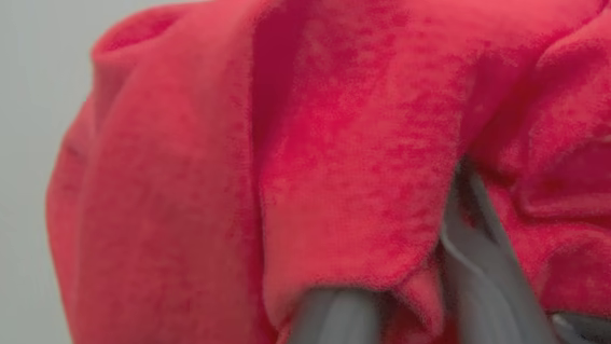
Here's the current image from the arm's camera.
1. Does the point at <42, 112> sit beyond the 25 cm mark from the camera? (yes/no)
yes
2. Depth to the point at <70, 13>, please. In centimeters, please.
~56.3 cm
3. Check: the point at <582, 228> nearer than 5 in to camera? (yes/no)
yes
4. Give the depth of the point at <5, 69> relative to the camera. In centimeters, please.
~56.1 cm
